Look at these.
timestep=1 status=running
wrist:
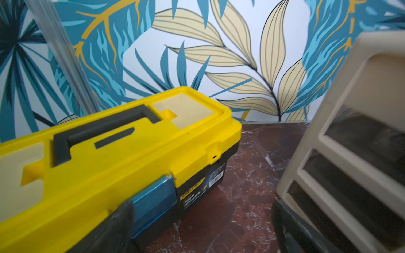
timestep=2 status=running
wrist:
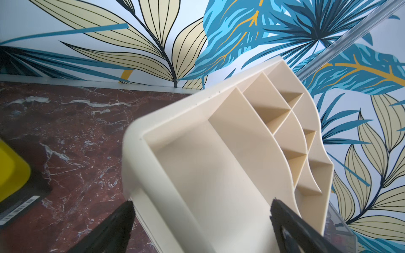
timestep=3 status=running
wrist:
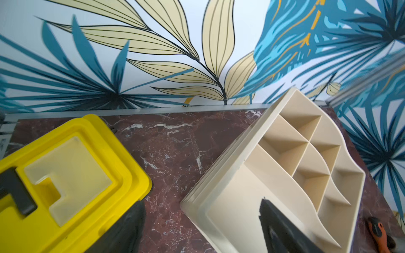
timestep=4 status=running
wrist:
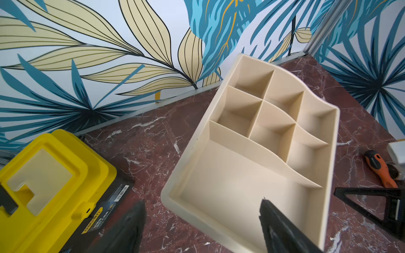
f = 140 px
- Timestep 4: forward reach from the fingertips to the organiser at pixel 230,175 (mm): 71
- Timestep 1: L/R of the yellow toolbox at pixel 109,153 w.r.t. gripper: left
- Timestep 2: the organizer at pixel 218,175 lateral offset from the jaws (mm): right by 16
